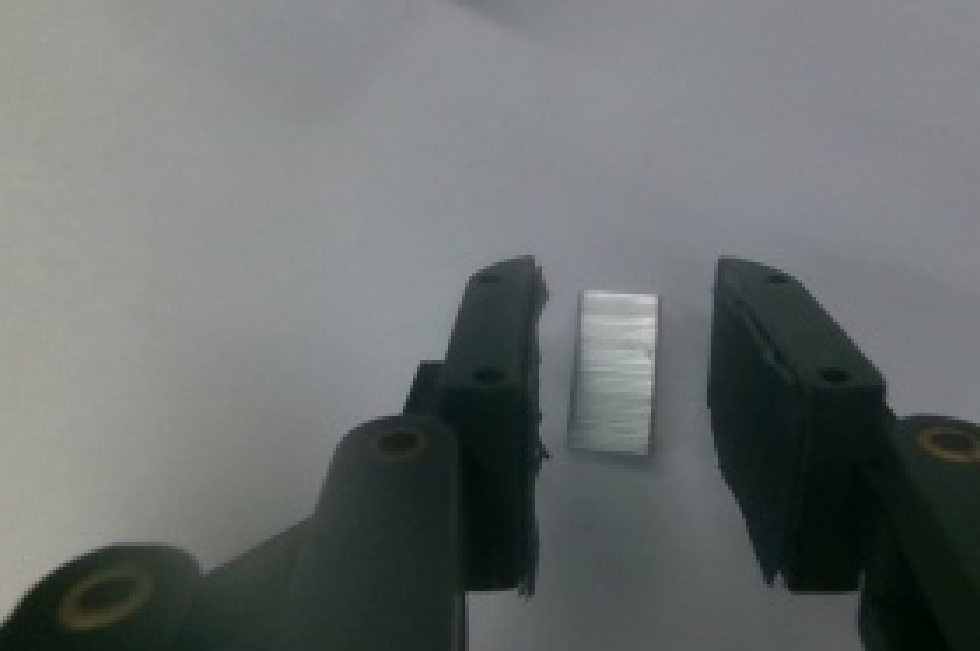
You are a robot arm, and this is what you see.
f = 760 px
(1) For my lab report, what is the width of the small metal strip in m?
Solution: 0.012 m
(2) How far away from the viewer does the small metal strip sit in m?
Solution: 0.114 m
(3) If you measured the small metal strip with a tape, what would you get along its longest side in m?
Solution: 0.024 m
